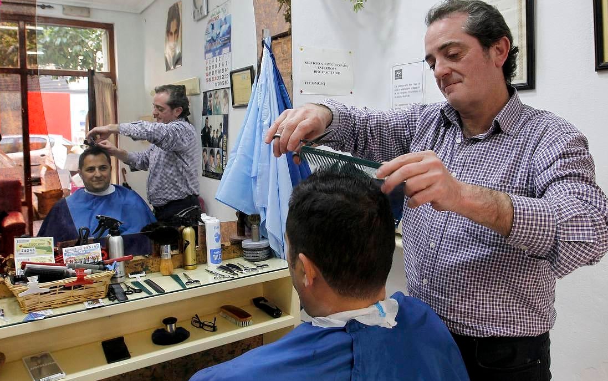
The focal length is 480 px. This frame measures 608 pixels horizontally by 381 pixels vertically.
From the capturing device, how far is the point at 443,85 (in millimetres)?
1366

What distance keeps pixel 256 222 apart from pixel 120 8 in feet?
3.96

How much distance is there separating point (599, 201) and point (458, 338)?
52 cm

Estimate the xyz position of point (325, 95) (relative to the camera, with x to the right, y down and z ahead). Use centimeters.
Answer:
(11, -51, 255)

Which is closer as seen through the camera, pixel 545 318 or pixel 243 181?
pixel 545 318

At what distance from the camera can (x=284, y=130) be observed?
4.23 feet

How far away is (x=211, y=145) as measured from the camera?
7.95 ft

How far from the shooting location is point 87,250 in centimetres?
201

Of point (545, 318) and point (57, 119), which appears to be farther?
point (57, 119)

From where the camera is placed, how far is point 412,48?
221cm

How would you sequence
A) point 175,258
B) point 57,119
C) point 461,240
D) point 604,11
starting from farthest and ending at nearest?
1. point 175,258
2. point 57,119
3. point 604,11
4. point 461,240

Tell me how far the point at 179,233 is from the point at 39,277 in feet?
2.07

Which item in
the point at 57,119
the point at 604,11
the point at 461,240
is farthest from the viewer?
the point at 57,119

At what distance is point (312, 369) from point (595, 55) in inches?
54.0

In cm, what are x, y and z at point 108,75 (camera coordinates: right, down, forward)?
(-85, -50, 208)

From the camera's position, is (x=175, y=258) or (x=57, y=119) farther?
(x=175, y=258)

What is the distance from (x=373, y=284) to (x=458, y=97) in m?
0.58

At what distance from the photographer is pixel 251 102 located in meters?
2.45

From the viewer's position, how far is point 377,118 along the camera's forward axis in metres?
1.61

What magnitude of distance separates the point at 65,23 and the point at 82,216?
0.81 metres

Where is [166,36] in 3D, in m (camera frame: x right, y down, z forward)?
(-0.65, -0.73, 2.26)

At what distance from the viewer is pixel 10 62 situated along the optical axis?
73.6 inches

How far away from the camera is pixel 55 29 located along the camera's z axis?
1.95 m
